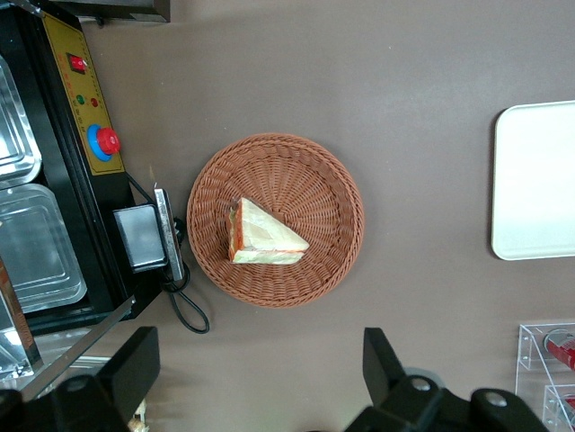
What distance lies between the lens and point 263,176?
1.954 feet

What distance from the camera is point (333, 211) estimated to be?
605 millimetres

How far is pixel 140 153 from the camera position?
61.2cm

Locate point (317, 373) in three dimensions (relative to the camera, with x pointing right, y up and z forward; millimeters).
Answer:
(55, -301, 688)

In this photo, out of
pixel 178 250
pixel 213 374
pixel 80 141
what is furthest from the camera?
pixel 213 374

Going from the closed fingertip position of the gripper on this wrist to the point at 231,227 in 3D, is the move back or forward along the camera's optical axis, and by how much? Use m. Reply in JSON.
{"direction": "forward", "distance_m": 0.401}

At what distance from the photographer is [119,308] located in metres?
0.504

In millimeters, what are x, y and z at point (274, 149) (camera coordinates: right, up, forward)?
(-25, 115, 568)

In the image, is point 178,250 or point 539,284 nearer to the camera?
point 178,250

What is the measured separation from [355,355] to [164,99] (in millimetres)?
585

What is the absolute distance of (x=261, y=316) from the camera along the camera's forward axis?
66.8 centimetres

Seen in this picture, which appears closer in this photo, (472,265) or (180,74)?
(180,74)

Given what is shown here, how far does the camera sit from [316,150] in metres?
0.543

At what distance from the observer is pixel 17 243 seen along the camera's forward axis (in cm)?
54.6

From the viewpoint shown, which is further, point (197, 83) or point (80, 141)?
point (197, 83)

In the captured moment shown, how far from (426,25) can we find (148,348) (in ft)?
2.020

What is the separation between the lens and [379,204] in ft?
2.017

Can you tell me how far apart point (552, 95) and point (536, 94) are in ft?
0.079

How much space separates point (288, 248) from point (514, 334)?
0.467 meters

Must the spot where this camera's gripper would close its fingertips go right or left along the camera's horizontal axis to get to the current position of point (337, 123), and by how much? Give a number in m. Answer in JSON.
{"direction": "right", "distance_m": 0.092}

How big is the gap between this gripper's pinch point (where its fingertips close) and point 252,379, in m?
0.600

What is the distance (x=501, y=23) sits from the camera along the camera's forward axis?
0.548 metres

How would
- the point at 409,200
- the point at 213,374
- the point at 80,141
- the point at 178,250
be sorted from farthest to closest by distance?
the point at 213,374 > the point at 409,200 > the point at 178,250 > the point at 80,141

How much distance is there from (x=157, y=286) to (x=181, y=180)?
0.645ft

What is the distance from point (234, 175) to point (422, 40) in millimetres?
378

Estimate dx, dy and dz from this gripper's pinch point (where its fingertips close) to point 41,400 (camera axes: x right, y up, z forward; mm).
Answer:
(-61, -1, -61)

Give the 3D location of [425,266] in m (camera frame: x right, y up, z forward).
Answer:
(0.247, -0.084, 0.635)
